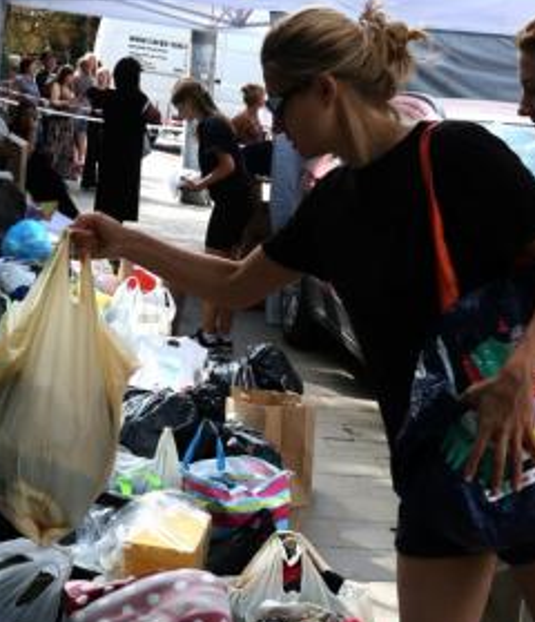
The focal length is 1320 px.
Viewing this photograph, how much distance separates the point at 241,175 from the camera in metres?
9.98

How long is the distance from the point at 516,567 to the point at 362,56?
107 cm

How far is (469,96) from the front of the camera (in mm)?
10983

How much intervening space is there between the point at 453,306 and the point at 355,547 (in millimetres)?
3206

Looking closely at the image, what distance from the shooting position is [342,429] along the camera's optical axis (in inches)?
309

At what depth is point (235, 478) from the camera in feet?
15.3

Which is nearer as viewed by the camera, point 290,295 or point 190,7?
point 290,295

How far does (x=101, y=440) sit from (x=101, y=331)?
33cm

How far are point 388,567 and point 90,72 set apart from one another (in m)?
18.9

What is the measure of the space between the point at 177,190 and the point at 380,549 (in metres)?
15.1

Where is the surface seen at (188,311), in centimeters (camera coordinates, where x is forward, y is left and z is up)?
(1013, 61, 0)

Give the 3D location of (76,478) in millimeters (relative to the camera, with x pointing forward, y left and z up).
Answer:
(3977, 580, -509)

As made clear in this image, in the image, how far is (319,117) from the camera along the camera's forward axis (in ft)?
8.84

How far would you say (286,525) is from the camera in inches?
189

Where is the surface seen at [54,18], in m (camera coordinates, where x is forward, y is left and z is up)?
(41.16, 6.60, 9.02)

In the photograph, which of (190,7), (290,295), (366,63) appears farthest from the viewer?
(190,7)

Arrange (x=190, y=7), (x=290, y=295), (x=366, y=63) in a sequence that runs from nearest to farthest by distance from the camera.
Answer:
1. (x=366, y=63)
2. (x=290, y=295)
3. (x=190, y=7)

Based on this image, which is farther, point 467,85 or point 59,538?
point 467,85

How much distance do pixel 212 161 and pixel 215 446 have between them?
5131mm

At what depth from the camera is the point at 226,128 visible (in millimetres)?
10067

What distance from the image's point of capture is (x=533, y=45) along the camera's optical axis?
125 inches

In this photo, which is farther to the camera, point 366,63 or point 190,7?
point 190,7

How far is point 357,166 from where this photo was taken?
275cm
